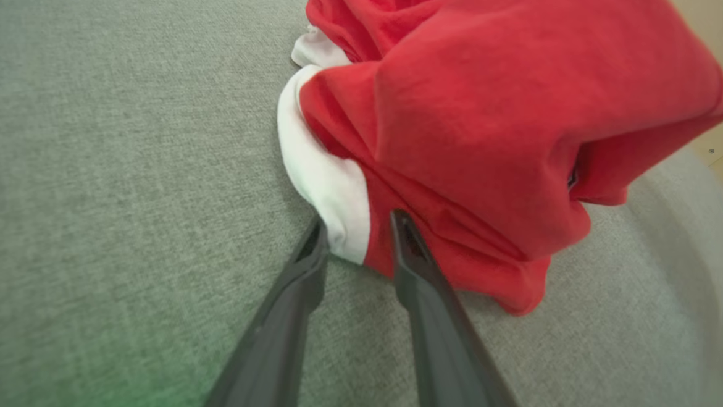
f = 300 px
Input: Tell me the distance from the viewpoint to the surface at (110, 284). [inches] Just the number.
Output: 3
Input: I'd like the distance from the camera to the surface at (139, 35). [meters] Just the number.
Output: 0.14
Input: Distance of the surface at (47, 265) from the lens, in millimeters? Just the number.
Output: 69
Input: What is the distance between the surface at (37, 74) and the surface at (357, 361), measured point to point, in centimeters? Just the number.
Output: 16
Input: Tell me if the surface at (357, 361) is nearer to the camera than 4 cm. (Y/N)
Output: N
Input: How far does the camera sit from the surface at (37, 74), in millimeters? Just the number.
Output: 102
